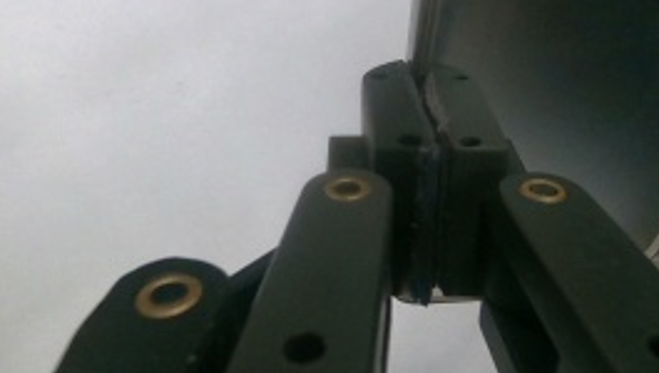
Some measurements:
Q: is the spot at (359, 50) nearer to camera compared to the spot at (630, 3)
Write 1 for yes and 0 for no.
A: 0
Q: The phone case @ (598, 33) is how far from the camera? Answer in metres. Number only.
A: 0.113
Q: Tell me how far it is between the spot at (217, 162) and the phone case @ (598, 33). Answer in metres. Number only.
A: 0.157
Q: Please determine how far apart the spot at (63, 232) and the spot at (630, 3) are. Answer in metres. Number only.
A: 0.197
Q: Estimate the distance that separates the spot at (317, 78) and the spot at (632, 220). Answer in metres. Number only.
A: 0.149
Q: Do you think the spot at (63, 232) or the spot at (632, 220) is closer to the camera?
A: spot at (632, 220)
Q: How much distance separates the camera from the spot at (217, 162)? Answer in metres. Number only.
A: 0.227
